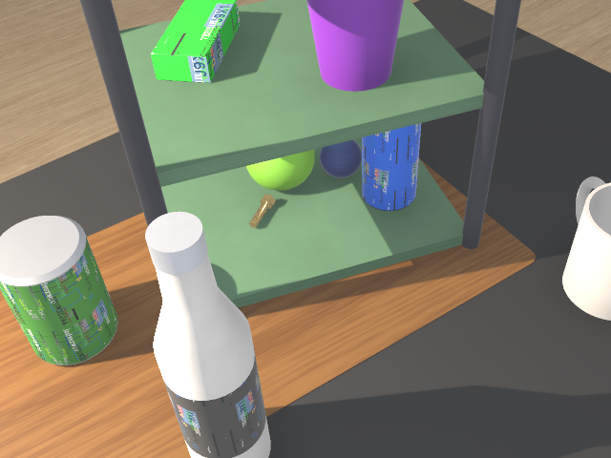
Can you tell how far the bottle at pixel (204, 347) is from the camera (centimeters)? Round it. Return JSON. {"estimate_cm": 40}
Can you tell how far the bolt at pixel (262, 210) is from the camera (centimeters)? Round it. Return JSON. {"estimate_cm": 68}
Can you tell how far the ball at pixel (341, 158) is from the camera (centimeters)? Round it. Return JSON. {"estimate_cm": 69}
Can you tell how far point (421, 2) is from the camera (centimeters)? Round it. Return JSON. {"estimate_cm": 100}
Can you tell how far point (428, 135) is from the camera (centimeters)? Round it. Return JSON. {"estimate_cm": 78}
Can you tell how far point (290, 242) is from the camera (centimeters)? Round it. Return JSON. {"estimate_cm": 66}
